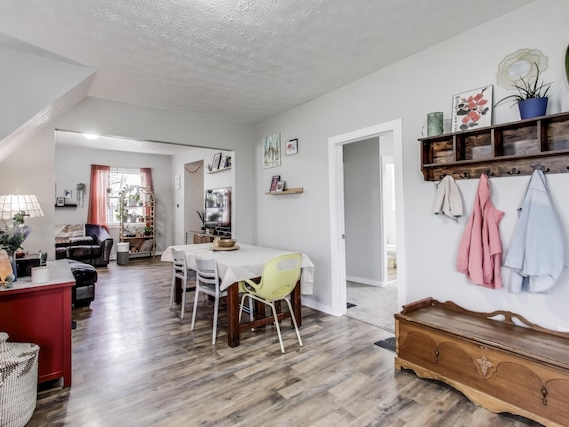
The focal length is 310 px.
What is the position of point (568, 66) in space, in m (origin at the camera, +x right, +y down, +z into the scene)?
(1.72, -0.89, 1.94)

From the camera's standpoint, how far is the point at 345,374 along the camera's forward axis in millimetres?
2352

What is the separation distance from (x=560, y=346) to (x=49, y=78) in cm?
421

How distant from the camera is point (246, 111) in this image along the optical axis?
421 centimetres

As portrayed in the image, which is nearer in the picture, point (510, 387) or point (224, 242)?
point (510, 387)

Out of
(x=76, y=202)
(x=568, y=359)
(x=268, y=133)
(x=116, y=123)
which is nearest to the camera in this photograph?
(x=568, y=359)

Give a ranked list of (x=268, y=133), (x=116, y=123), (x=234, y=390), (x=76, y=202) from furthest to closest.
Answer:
1. (x=76, y=202)
2. (x=268, y=133)
3. (x=116, y=123)
4. (x=234, y=390)

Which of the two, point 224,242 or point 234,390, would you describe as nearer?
point 234,390

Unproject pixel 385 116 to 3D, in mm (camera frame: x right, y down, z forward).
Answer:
(981, -948, 3058)

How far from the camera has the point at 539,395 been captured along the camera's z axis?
1.75 meters

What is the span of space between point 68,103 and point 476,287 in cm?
414

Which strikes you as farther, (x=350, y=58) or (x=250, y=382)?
(x=350, y=58)

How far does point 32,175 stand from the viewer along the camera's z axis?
3197 millimetres

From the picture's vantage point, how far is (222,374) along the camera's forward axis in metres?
2.34

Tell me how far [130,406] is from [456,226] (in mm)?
2678

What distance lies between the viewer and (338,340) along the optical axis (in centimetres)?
296

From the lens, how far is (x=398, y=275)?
2940 mm

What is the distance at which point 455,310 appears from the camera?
249 centimetres

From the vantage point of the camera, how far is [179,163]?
8187 millimetres

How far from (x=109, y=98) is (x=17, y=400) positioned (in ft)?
10.2

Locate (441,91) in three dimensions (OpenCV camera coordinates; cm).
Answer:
(130, -102, 262)

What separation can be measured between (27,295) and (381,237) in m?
4.35

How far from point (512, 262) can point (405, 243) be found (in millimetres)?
870
